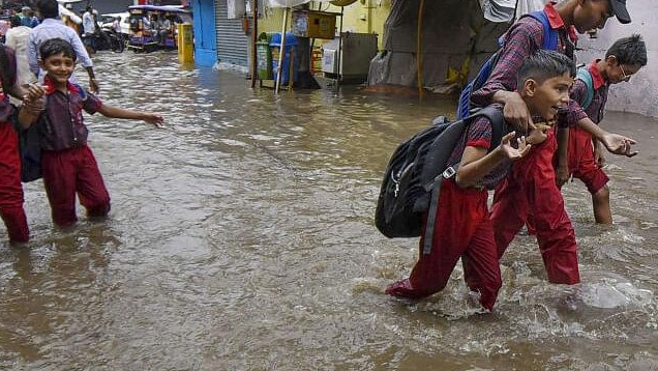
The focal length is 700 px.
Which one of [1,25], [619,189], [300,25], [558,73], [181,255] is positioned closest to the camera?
[558,73]

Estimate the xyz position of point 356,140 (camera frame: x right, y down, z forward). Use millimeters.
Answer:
(354, -600, 9566)

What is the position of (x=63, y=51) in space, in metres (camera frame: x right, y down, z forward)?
(-1.79, -0.90, 4.63)

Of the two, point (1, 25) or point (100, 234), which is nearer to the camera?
point (100, 234)

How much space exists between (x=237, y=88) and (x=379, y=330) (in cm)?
1265

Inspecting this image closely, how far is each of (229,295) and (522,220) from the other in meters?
1.71

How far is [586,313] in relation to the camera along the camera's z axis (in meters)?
3.86

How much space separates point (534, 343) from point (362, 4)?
53.3ft

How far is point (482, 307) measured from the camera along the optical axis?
3785mm

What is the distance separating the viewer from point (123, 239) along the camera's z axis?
5.07 metres

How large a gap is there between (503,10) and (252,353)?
10105mm

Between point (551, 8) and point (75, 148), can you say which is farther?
point (75, 148)

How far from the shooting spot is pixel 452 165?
10.6 feet

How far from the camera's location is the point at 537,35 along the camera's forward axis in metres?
3.52

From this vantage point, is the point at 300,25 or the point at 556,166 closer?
the point at 556,166

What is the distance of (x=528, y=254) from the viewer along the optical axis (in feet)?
16.3

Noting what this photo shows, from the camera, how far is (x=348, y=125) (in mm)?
10861

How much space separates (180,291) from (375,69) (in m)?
12.6

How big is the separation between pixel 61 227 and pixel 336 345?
2751 millimetres

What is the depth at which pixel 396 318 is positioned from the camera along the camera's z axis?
3.73 meters

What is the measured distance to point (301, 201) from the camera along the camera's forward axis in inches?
247

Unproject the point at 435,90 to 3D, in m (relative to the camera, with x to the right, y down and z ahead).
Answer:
(2.21, -1.99, 15.22)

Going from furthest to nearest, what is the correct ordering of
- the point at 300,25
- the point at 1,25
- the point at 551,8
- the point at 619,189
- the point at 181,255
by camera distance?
the point at 1,25 → the point at 300,25 → the point at 619,189 → the point at 181,255 → the point at 551,8
